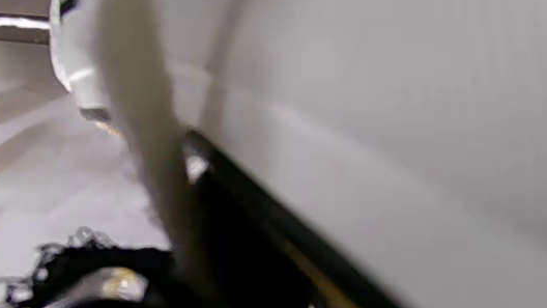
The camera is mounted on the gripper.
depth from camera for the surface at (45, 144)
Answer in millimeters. 430mm
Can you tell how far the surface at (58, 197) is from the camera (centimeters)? 43.9cm
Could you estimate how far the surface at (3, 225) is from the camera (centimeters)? 41.5cm
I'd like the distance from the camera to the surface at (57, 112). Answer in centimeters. 43.3cm
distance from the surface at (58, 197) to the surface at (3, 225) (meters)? 0.048m
